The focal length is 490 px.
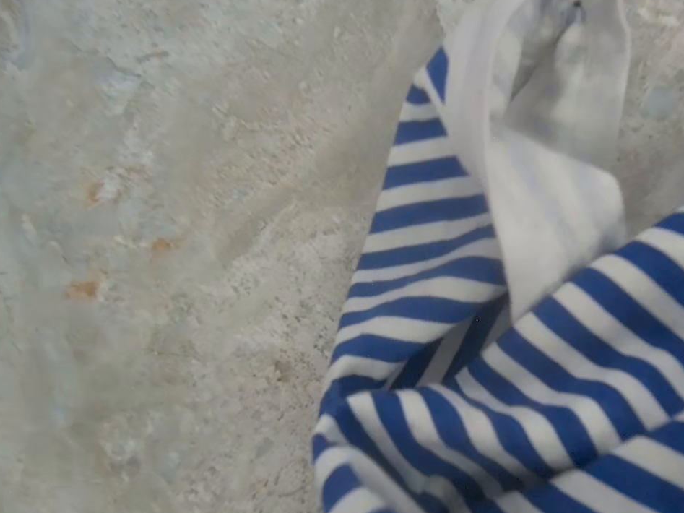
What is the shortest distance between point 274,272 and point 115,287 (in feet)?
0.156

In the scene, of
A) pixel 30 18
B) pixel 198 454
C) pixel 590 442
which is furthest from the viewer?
pixel 30 18

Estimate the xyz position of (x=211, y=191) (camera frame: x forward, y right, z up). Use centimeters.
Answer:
(15.6, -3.8, 1.7)

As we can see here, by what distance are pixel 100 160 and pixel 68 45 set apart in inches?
1.54

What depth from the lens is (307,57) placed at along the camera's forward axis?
6.34 inches

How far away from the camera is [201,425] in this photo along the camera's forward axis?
0.141m

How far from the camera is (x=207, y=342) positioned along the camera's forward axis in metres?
0.146

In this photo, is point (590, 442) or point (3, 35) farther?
point (3, 35)

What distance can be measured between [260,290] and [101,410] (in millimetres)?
55

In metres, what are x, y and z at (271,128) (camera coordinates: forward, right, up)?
(0.158, -0.020, 0.036)

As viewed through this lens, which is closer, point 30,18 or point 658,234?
point 658,234

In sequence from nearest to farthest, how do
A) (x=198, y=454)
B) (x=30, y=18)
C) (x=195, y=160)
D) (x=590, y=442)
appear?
(x=590, y=442)
(x=198, y=454)
(x=195, y=160)
(x=30, y=18)

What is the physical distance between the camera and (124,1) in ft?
0.578

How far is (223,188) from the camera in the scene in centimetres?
15.6

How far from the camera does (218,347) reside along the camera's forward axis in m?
0.145

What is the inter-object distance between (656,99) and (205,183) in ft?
0.454

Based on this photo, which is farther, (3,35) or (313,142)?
(3,35)

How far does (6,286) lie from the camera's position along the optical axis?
0.527 feet

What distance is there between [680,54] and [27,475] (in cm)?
22.3

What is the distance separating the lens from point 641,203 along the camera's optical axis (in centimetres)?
13.2

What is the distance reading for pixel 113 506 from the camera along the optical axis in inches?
5.50

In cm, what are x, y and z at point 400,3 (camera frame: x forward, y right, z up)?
(16.0, 2.0, 7.4)

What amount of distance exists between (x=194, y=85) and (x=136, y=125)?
0.021m
